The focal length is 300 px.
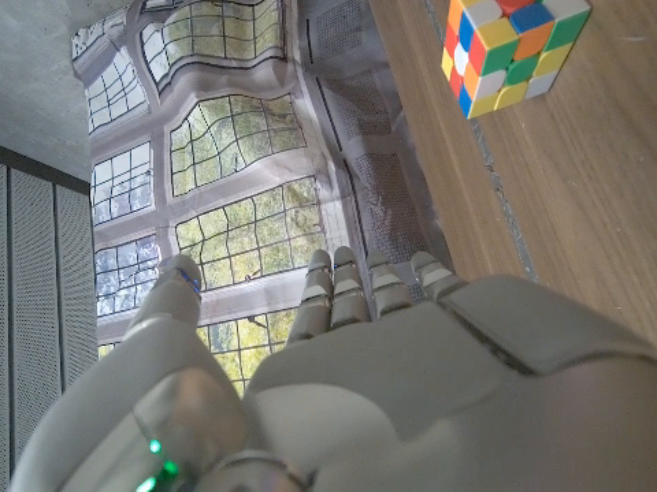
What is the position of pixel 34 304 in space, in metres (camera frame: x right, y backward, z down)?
(-1.239, -1.154, 0.225)

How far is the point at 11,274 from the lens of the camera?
1102mm

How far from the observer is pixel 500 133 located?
0.32 m

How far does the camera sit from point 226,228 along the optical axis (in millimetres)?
633

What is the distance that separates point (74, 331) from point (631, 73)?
1.79 m

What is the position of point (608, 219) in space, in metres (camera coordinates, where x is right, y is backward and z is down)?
(0.178, -0.217, -0.015)

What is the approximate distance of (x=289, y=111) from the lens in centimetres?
67.9

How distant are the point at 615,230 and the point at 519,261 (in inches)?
5.35

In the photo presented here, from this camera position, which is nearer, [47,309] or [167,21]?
[167,21]

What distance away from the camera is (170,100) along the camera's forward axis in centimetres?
71.8

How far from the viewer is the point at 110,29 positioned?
803 millimetres

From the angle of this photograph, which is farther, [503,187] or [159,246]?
[159,246]

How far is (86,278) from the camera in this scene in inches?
55.67

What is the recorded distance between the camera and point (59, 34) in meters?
0.90

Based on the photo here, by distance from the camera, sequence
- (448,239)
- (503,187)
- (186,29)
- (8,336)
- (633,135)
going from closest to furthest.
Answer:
(633,135)
(503,187)
(448,239)
(186,29)
(8,336)

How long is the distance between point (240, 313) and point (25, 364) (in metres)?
1.15

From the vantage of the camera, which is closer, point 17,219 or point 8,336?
point 8,336

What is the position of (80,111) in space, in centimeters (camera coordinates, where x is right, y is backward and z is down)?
(-102.2, -116.1, -50.9)

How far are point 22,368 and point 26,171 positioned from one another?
2.666 ft

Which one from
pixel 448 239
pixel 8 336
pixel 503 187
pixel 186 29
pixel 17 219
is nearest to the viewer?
pixel 503 187

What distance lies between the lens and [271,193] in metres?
0.61

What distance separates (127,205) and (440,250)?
0.73m

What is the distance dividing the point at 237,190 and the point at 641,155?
0.58 meters
